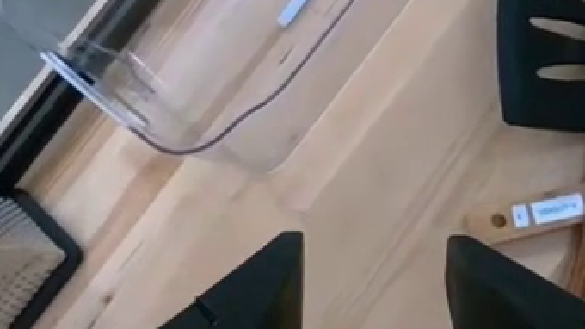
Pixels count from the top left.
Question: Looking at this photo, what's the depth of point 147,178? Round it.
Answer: It's about 39 centimeters away.

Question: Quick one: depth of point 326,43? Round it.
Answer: Close to 37 centimeters.

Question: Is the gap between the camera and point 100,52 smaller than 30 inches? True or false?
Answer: True.

